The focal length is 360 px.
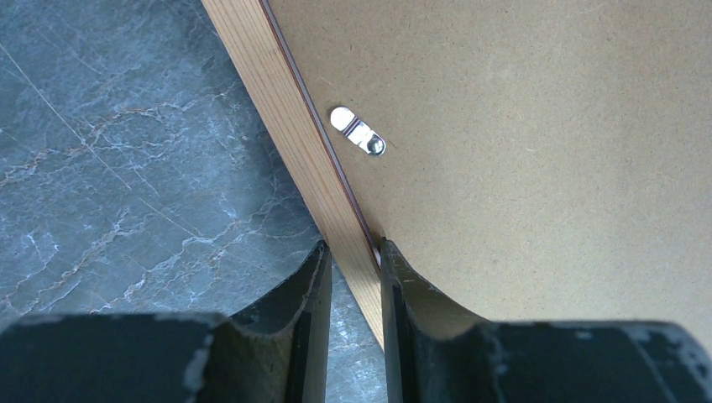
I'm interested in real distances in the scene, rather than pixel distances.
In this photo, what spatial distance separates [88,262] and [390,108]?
0.437 feet

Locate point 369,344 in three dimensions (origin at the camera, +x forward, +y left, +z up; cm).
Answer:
(6.0, -0.1, -2.3)

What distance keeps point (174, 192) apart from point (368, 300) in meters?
0.09

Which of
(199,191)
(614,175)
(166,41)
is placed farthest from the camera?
(614,175)

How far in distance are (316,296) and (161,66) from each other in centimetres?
9.1

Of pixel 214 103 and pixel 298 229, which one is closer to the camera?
pixel 214 103

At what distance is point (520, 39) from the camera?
0.13 metres

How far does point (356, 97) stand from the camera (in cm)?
13.1

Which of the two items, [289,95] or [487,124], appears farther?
[487,124]

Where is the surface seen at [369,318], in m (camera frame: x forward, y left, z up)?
(0.075, -0.002, -0.024)

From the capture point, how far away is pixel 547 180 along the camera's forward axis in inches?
6.16

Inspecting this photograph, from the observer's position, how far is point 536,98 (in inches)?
5.53

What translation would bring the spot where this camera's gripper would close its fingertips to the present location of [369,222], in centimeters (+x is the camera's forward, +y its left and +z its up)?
(0.5, -0.5, 1.0)

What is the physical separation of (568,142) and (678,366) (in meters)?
0.14

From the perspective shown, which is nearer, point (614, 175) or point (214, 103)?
point (214, 103)

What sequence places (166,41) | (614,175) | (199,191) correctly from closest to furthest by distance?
(166,41) < (199,191) < (614,175)

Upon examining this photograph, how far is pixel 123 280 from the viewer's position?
150 mm

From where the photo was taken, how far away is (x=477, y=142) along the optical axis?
14.5 centimetres

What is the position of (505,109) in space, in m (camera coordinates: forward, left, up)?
(0.141, -0.056, 0.036)

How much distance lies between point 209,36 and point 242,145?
3.7 centimetres

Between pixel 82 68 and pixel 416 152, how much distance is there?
0.380 ft

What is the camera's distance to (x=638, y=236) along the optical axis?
176 millimetres

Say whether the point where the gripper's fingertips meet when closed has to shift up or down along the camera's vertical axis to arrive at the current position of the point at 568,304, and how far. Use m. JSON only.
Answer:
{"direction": "down", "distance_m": 0.035}

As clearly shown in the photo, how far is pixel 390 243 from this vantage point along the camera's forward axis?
15.1 centimetres

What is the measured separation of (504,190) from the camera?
15.5 cm

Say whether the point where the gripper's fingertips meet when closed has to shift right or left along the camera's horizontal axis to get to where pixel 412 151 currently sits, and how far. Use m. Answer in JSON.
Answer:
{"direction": "right", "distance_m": 0.022}

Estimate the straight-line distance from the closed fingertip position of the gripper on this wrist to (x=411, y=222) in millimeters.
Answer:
27
